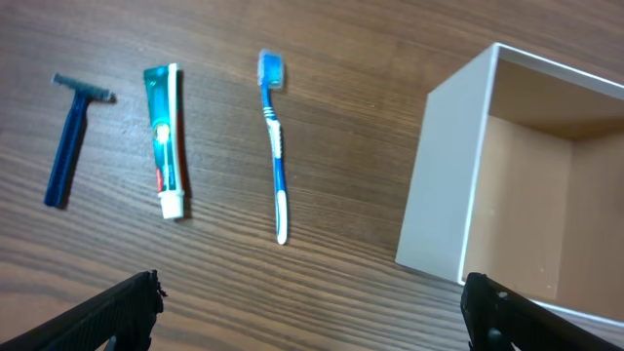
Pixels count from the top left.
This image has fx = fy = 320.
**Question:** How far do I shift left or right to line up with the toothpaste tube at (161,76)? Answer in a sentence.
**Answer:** The lateral shift required before the jaws line up with the toothpaste tube at (161,76) is 5.5 in to the left.

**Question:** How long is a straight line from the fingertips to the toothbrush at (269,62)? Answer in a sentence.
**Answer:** The Euclidean distance from the gripper fingertips to the toothbrush at (269,62) is 10.3 in.

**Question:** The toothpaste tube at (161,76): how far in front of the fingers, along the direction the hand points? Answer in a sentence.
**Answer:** Along the gripper's pointing direction, the toothpaste tube at (161,76) lies ahead of the fingertips by 9.2 in.

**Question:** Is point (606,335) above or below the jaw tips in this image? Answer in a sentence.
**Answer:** In the image, point (606,335) is below the jaw tips.

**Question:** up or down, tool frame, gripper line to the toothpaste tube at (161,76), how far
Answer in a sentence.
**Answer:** Viewed through the wrist-mounted camera, the toothpaste tube at (161,76) is displaced vertically from the gripper's boresight by 1.1 in up.

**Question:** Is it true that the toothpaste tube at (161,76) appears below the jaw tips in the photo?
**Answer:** No.

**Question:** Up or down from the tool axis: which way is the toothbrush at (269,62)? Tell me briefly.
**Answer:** Shift up.

